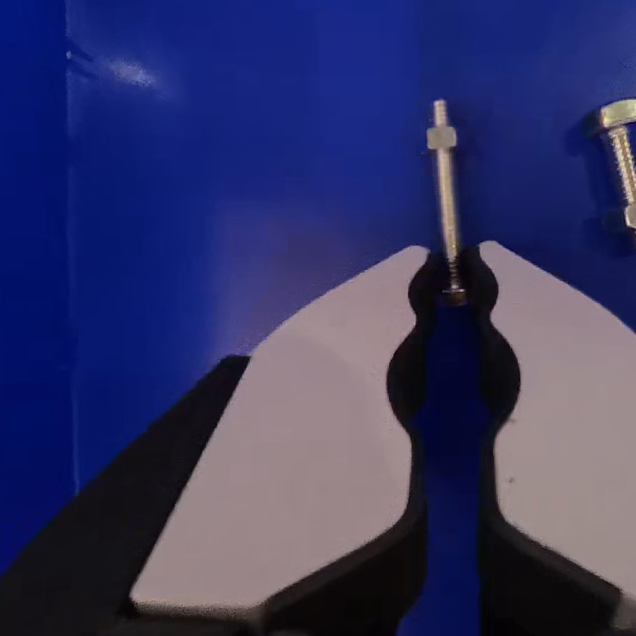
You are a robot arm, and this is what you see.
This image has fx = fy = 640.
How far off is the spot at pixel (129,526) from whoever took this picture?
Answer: 7.7 centimetres
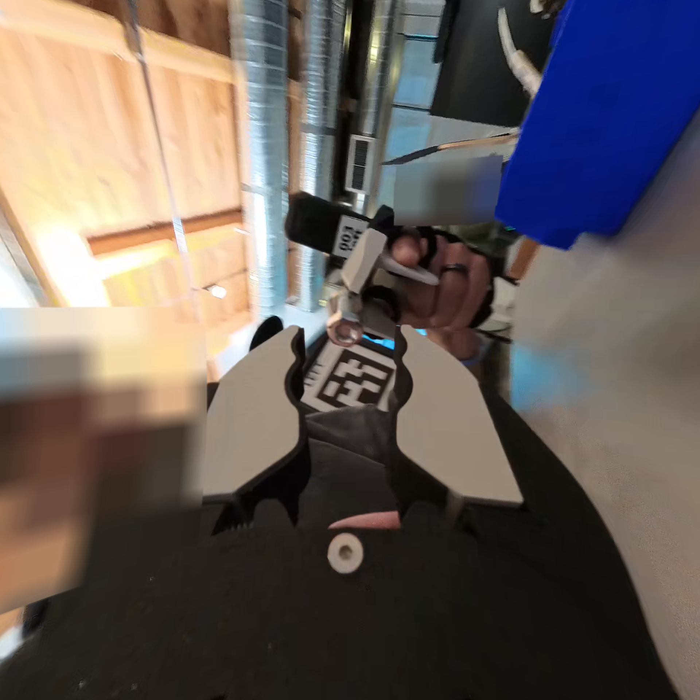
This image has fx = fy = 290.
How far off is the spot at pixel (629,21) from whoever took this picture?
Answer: 19.2 centimetres
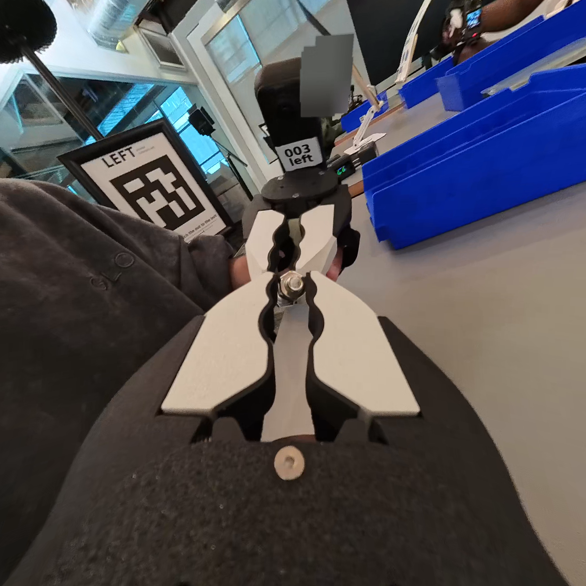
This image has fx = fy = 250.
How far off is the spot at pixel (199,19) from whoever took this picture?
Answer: 361.8 centimetres
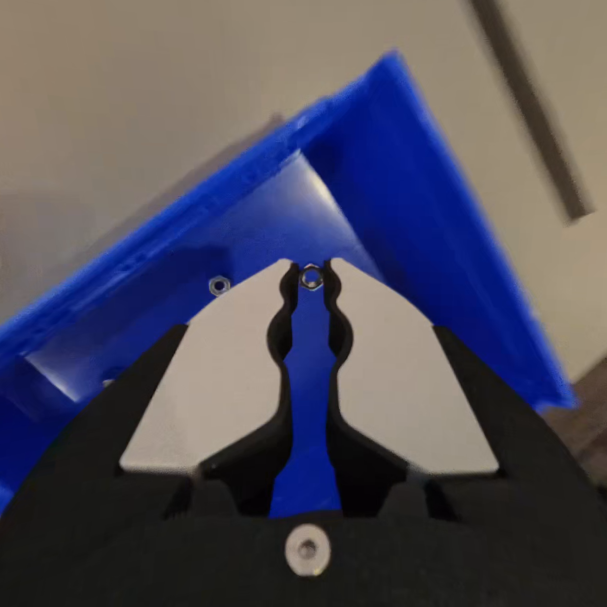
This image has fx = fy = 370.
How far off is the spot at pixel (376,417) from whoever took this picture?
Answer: 7.2 centimetres
